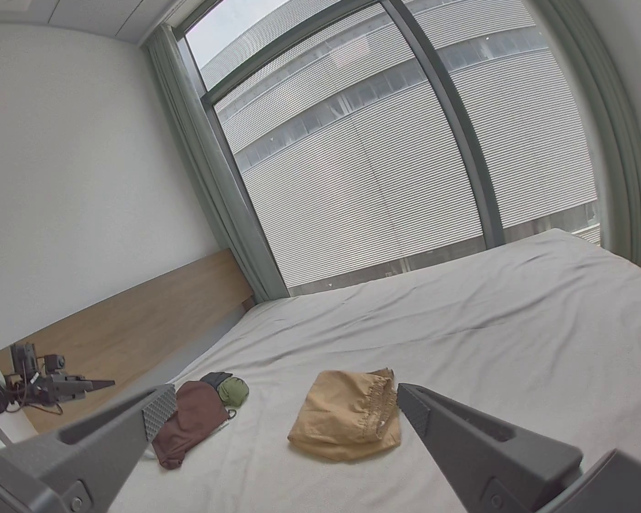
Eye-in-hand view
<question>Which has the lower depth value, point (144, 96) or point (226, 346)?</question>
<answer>point (226, 346)</answer>
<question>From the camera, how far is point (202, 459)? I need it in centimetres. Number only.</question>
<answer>44.4</answer>
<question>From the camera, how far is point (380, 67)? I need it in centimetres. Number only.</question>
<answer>121.5</answer>
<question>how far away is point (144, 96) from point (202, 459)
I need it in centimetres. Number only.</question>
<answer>219.5</answer>
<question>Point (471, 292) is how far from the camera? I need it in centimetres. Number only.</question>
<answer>84.3</answer>
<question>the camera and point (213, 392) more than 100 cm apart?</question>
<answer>Nope</answer>
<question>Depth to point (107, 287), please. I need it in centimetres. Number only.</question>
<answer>84.1</answer>
